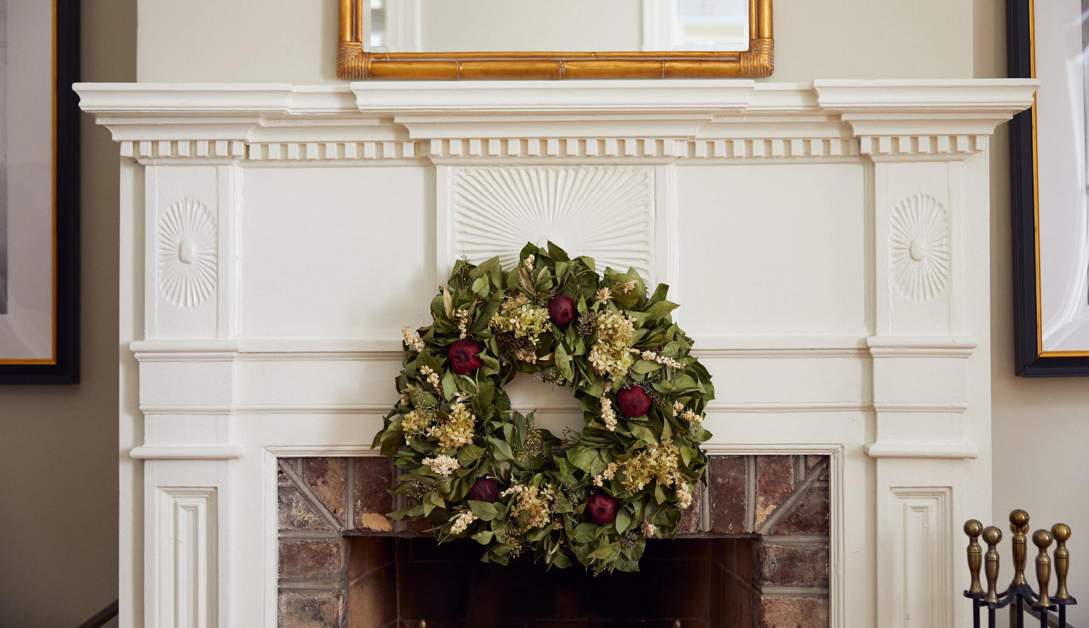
**Depth reading at the holiday wreath?**
1.38 m from the camera.

**Is the camera more than 0.6 m away from the red brick tile at (x=727, y=494)?**
Yes.

**Estimate the distance from the camera to the carved sunburst medallion at (x=556, y=214).**
Around 1.47 m.

**Please report the distance between the lens and the brass tool handle at (x=1042, y=565).**
It's about 1.27 m away.

**Are the camera and the oval carved rosette at (x=187, y=253) separated by more than 2 m?**
No.

